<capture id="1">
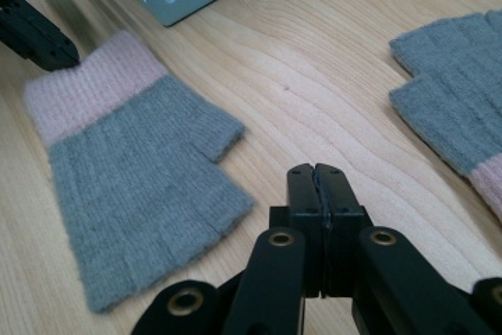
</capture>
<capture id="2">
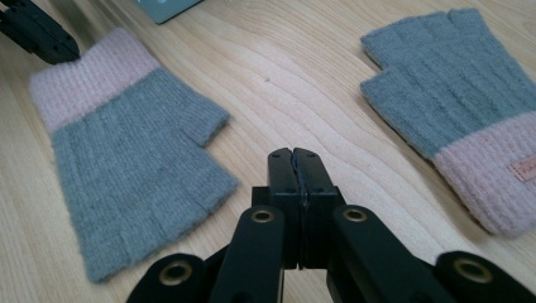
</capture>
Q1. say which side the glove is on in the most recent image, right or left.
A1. left

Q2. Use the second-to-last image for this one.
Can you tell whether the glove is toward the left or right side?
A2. left

